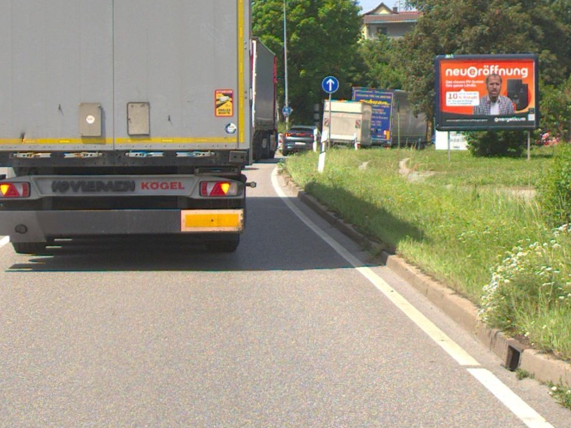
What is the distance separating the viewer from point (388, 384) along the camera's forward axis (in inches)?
456

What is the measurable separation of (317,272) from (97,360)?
6491mm

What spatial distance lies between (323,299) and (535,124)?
203 feet

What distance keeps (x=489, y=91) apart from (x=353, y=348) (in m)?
64.9

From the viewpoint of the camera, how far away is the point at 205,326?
47.5 feet

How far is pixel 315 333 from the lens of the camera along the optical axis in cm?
1387

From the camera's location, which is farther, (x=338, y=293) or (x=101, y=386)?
(x=338, y=293)

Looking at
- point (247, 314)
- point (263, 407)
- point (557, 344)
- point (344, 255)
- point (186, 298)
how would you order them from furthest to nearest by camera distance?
point (344, 255) → point (186, 298) → point (247, 314) → point (557, 344) → point (263, 407)

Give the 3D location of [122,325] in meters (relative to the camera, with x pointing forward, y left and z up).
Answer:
(14.52, 1.15, -0.78)

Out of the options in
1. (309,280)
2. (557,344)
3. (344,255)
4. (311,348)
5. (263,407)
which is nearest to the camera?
(263,407)

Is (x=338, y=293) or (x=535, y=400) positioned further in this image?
(x=338, y=293)

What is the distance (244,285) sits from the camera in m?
18.0

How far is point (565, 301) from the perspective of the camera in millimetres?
12585

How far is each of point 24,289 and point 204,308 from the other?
2.18 metres

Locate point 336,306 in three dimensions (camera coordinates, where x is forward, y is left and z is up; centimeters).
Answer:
(1581, -39, -71)

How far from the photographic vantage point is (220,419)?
33.3 ft

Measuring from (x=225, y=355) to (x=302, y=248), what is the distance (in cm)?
941

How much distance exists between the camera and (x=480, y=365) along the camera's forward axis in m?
12.4

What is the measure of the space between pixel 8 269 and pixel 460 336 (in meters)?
6.55

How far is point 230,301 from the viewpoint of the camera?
53.3 feet

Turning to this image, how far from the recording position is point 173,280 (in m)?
18.1

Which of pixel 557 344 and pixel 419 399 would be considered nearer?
pixel 419 399

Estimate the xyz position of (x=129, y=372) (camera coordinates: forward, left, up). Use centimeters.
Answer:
(1198, 91, -92)
